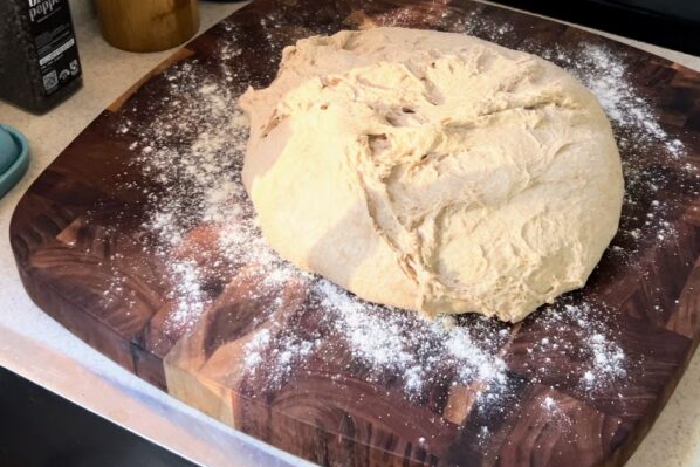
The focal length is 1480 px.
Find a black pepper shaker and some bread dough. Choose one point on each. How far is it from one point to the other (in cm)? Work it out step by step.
Black pepper shaker: at (19, 4), depth ≈ 109.7 cm
Bread dough: at (431, 172), depth ≈ 102.8 cm
Offset across the image ≈ 32.7 cm
Depth offset = 109.7 − 102.8 = 6.9 cm
Distance = √(offset across the image² + depth offset²) = √(32.7² + 6.9²) = 33.4 cm
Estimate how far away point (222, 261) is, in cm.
102.2
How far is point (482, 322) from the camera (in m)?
0.98
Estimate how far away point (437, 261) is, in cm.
99.6
